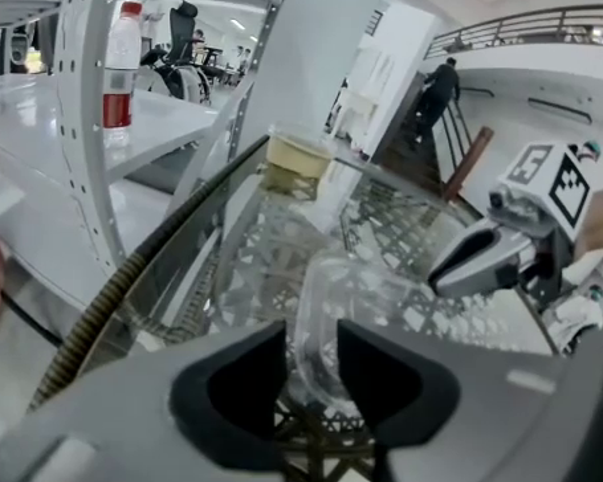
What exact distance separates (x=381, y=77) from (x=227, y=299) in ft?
13.296

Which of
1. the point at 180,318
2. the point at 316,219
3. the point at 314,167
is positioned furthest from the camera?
the point at 314,167

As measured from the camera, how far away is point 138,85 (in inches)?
24.19

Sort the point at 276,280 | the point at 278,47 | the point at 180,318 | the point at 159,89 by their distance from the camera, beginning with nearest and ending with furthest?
the point at 180,318
the point at 276,280
the point at 278,47
the point at 159,89

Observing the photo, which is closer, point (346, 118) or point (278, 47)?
point (278, 47)

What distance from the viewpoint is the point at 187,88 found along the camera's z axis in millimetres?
831

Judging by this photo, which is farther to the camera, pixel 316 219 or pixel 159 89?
pixel 159 89

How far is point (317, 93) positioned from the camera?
0.451 m

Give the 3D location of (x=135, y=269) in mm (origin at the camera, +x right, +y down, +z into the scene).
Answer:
(-107, 20, 108)

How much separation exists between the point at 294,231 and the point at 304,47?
0.498 m

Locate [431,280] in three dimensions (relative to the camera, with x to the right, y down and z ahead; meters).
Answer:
(0.138, 0.044, 0.192)

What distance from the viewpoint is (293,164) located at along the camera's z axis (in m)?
0.307

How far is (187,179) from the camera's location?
45.0 centimetres

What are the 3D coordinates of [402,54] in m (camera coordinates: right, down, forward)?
(1.547, -2.798, 2.101)

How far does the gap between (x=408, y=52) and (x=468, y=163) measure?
208.6 centimetres

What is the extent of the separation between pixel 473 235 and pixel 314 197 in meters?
0.217

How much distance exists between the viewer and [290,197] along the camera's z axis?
272 mm

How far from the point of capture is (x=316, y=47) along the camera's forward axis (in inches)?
14.61

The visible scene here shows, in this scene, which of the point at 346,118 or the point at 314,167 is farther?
the point at 346,118

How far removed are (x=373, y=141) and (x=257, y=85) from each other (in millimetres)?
2784

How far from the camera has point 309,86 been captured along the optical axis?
44.0 centimetres

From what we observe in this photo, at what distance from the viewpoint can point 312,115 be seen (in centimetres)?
49.0

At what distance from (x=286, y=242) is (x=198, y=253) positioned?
0.287 feet
